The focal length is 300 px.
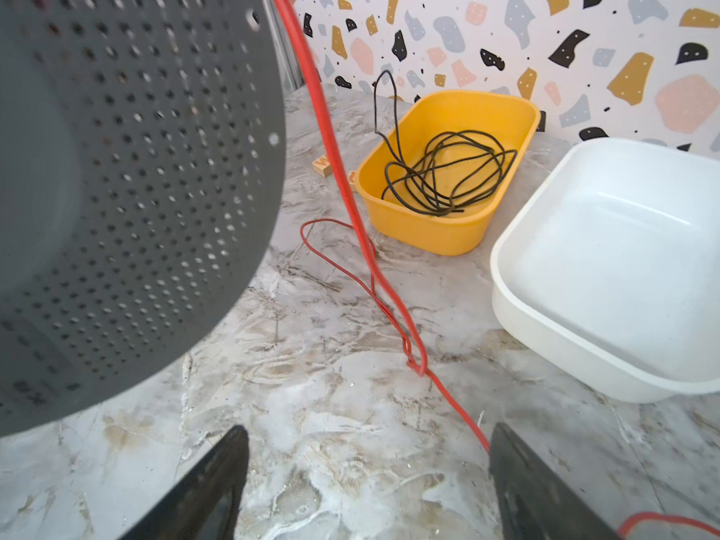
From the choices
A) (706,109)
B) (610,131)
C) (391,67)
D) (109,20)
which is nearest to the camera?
(109,20)

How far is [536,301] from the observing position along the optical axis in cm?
29.1

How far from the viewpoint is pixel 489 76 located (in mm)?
465

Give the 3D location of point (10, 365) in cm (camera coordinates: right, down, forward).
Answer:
(-11.3, 2.9, 10.2)

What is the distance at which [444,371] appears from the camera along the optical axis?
26.9 cm

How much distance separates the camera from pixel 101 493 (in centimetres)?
26.3

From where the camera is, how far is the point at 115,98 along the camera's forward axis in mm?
80

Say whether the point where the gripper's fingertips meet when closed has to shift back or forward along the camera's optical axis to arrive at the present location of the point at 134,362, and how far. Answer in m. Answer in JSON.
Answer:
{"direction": "forward", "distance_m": 0.027}

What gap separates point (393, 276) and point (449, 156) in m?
0.215

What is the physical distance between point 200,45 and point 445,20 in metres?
0.509

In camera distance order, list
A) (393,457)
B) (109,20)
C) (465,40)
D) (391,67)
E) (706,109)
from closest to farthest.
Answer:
(109,20), (393,457), (706,109), (465,40), (391,67)

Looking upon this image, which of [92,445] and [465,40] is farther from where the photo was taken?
[465,40]

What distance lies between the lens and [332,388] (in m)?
0.279

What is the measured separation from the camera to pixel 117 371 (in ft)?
0.396

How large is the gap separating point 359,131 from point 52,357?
0.512m

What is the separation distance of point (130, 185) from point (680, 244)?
1.446 ft

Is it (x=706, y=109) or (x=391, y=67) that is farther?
(x=391, y=67)

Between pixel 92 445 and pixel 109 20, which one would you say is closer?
pixel 109 20

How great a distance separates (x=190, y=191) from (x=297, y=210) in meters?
0.343

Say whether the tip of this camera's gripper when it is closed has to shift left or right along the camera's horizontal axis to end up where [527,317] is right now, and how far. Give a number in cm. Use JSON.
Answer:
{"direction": "right", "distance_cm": 12.3}

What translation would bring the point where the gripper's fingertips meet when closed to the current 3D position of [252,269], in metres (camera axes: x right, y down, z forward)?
(-0.045, -0.050, 0.029)

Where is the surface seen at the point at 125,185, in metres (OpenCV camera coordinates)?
(-0.068, -0.023, 0.091)

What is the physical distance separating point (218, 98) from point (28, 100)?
41 millimetres

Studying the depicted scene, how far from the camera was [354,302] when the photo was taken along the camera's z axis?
328 millimetres

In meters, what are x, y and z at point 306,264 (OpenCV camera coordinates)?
(-0.065, -0.006, 0.373)

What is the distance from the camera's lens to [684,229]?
30.1cm

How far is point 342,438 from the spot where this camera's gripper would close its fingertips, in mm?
178
